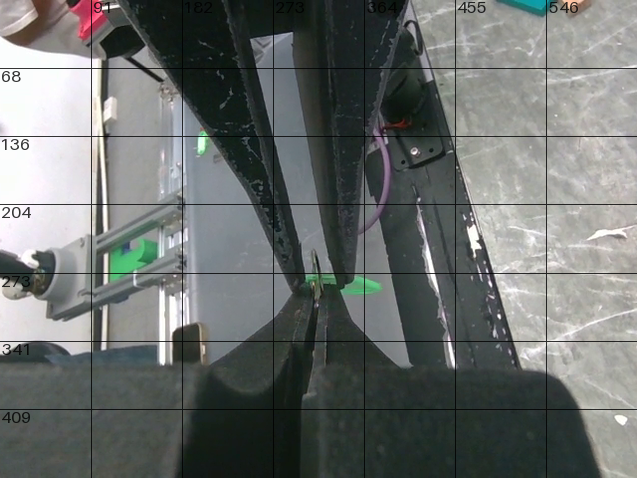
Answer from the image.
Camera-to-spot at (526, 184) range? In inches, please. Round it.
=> 19
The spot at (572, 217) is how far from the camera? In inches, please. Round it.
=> 18
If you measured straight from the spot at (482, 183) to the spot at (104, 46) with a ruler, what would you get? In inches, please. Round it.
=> 50
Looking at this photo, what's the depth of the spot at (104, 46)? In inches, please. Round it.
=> 52
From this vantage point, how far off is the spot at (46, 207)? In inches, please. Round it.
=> 92
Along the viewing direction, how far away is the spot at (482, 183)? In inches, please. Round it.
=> 20
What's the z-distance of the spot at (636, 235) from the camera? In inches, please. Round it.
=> 16
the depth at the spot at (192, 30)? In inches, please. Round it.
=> 4
